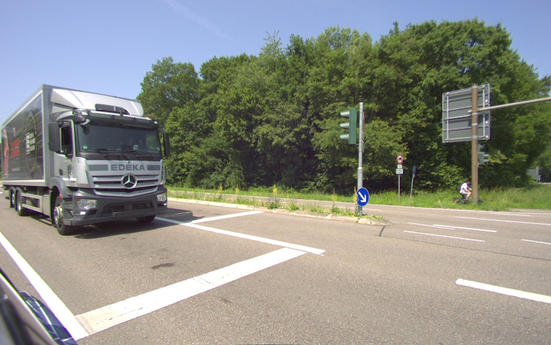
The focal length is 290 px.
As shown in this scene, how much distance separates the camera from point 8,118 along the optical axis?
11.2m

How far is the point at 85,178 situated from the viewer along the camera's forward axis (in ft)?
22.6

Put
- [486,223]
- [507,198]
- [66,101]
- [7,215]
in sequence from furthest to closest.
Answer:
[507,198]
[7,215]
[486,223]
[66,101]

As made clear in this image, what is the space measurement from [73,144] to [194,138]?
3950 centimetres

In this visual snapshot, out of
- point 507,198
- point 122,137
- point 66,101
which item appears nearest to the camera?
point 66,101

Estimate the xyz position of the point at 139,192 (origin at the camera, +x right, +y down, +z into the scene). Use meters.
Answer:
(-3.57, 0.54, 7.75)

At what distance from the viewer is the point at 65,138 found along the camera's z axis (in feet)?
25.8

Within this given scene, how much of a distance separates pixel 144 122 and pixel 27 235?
398 cm

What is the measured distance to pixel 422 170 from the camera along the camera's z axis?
2565 centimetres

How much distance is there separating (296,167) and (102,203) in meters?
24.2

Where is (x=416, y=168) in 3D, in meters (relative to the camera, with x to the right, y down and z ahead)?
(13.31, -0.29, 26.25)

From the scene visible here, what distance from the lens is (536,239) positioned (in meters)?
6.69

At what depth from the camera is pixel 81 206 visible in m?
6.97

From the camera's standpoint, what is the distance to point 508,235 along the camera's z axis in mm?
7151

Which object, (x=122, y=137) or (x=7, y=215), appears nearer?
(x=122, y=137)

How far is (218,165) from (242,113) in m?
9.30

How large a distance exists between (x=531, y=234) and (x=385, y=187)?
2281 cm

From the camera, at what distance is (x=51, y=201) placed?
7619mm

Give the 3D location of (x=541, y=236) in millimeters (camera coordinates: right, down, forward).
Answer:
(6794, 1578, 7190)

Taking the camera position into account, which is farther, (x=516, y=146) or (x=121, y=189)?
(x=516, y=146)

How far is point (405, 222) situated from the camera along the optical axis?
9332 millimetres

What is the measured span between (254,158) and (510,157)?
993 inches
